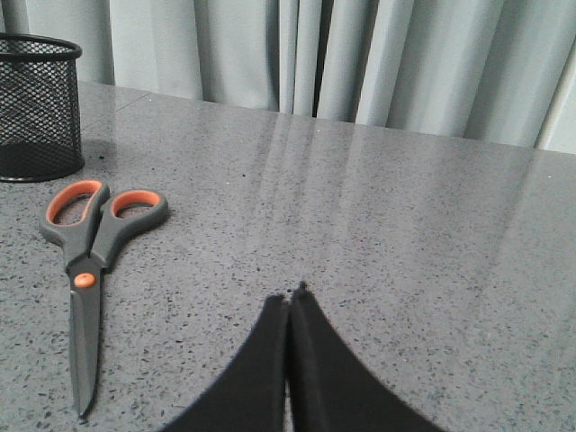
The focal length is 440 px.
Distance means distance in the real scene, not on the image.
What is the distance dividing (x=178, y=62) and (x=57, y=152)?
32.8 centimetres

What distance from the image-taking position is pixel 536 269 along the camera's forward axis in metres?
0.321

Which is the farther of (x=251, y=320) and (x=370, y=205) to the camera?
(x=370, y=205)

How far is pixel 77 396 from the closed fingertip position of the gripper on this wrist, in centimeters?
11.5

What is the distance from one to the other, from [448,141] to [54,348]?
0.546 meters

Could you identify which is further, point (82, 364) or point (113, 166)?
point (113, 166)

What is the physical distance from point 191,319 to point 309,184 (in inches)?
8.40

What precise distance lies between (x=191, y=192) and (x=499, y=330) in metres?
0.246

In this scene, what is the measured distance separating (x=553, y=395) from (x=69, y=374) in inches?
8.74

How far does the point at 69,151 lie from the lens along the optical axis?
0.362 m

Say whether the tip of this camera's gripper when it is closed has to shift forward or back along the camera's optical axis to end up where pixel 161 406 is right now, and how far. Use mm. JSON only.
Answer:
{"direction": "forward", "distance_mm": 65}

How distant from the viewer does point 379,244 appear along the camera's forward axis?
1.066ft

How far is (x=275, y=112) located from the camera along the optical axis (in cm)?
63.9

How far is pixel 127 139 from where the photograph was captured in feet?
1.514

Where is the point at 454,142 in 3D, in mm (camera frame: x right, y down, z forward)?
(225, -89, 612)

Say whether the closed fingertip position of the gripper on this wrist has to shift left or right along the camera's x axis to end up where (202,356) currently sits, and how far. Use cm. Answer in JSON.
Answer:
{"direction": "left", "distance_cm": 4.2}

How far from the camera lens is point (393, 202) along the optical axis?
398 millimetres

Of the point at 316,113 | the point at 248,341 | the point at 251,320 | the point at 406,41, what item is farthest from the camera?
the point at 316,113

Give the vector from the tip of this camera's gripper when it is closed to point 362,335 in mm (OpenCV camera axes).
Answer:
(37, 36, 117)

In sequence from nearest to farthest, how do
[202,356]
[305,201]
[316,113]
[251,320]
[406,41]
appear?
[202,356] < [251,320] < [305,201] < [406,41] < [316,113]

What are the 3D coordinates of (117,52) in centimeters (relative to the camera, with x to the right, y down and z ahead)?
(-25.1, -22.3, 64.2)

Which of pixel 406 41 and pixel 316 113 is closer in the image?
pixel 406 41

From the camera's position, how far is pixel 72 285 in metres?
0.232

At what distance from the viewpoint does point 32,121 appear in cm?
33.4

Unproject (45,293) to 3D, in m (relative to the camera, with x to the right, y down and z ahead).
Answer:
(-0.129, 0.046, 0.233)

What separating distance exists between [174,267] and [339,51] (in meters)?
0.470

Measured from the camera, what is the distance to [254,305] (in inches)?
9.63
